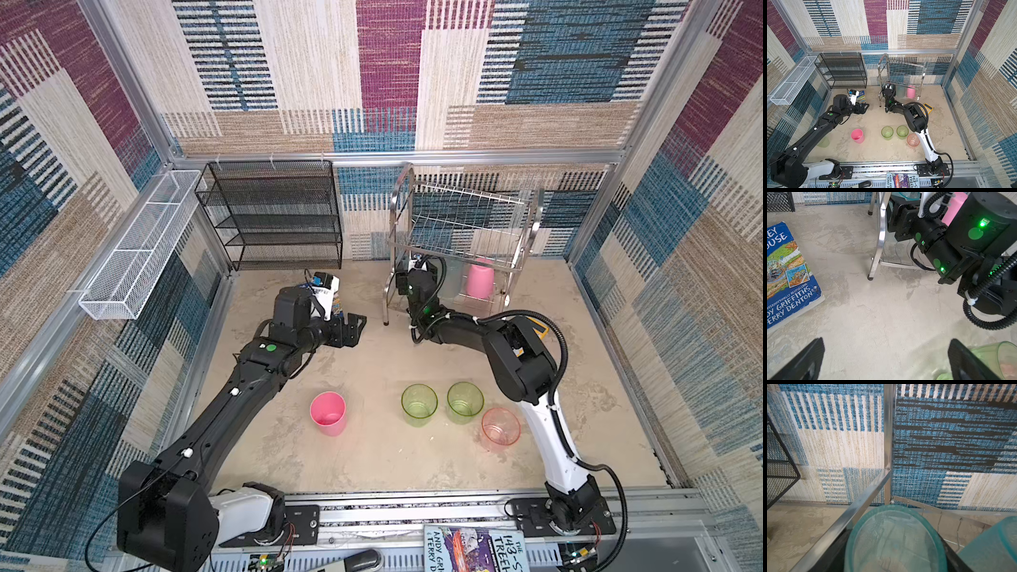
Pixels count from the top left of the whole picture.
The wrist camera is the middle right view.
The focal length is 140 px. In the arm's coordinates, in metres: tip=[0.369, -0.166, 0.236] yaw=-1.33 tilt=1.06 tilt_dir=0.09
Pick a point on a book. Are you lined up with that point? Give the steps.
Book: pixel (769, 280)
Going straight down, the gripper lands at: (854, 358)
Offset right in the image ≈ -0.179 m
Offset up in the image ≈ 0.117 m
Image right, in the arm's axes = (cos(yaw), sin(yaw)) = (cos(-1.33), sin(-1.33)) = (0.238, -0.971)
Image up, in the arm's axes = (-sin(yaw), cos(yaw)) = (0.971, 0.238)
Move = offset right × image right + offset up × image up = -0.179 × (0.238, -0.971) + 0.117 × (0.971, 0.238) = (0.071, 0.202) m
Goal = tip + move = (0.369, -0.166) + (0.071, 0.202) = (0.440, 0.036) m
Distance to move = √(0.071² + 0.202²) = 0.214 m
Lined up (within 0.02 m)? 0.214 ≥ 0.02, so no
